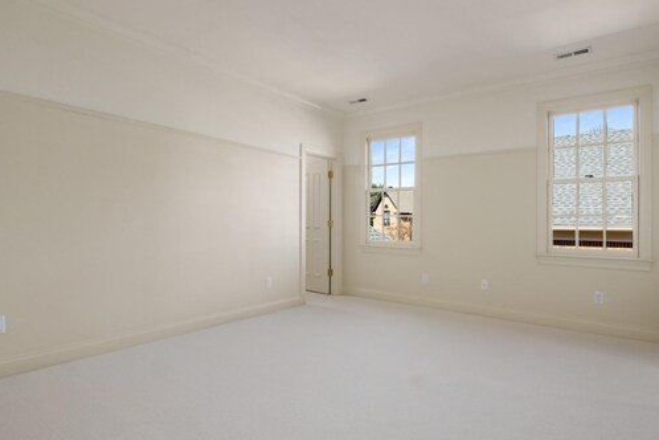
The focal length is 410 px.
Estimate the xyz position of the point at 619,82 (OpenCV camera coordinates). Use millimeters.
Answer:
(2999, -1413, 4045)

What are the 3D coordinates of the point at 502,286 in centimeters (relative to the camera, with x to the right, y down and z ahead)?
(208, 80, 480)

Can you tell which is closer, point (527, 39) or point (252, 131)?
point (527, 39)

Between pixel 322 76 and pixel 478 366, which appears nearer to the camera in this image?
pixel 478 366

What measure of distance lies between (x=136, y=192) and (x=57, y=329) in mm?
1280

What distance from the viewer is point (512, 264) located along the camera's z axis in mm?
4723

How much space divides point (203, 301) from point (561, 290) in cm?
391

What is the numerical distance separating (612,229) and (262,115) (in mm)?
4127

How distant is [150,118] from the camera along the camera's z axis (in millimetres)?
3918

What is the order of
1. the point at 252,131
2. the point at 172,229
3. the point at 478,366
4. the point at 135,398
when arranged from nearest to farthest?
the point at 135,398 → the point at 478,366 → the point at 172,229 → the point at 252,131

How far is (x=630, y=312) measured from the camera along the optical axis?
397 cm

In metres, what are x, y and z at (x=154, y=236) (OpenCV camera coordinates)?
(-1.67, 0.16, 3.95)

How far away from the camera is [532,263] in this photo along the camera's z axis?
4.58 metres

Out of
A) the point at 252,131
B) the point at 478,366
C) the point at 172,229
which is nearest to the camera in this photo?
the point at 478,366

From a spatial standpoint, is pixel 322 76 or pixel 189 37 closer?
pixel 189 37

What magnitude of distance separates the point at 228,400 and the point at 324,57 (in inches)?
127

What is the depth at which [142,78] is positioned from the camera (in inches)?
151

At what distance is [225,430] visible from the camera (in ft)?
7.42

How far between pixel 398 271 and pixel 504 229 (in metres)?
1.59

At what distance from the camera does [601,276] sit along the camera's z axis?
4.13m

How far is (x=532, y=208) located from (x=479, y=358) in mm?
2060

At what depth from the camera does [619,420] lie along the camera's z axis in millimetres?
2321

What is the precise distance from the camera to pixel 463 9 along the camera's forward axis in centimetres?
314
